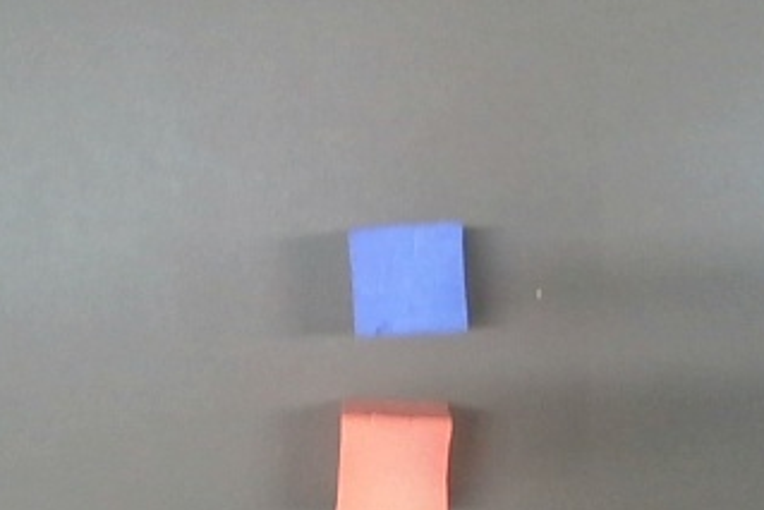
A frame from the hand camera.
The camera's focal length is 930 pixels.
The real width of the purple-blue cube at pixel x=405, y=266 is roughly 60 millimeters.
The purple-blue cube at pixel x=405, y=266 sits 506 millimeters from the camera.
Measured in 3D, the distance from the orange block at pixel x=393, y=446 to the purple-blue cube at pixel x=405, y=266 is 99 millimeters.
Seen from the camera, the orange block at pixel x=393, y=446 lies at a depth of 512 millimeters.
